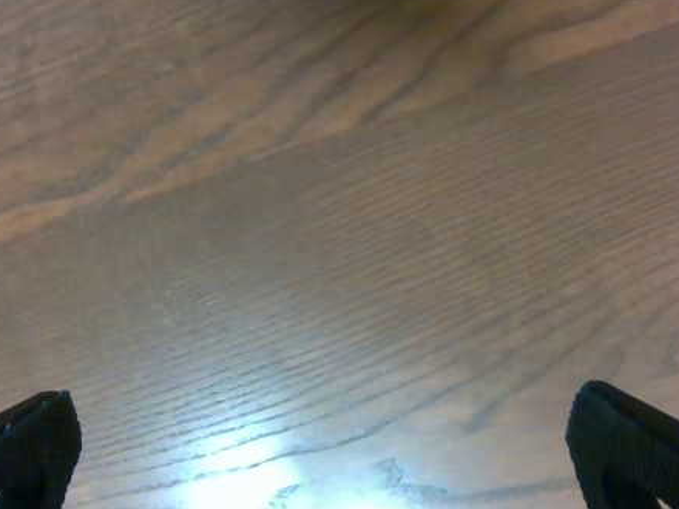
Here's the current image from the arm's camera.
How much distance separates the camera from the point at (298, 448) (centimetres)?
28.3 centimetres

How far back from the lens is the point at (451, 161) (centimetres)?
27.4 centimetres

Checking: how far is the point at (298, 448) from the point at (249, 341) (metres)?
0.066 metres

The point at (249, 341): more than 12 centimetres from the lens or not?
yes

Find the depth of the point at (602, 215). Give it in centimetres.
27.4 centimetres

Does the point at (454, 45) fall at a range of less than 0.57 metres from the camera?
yes

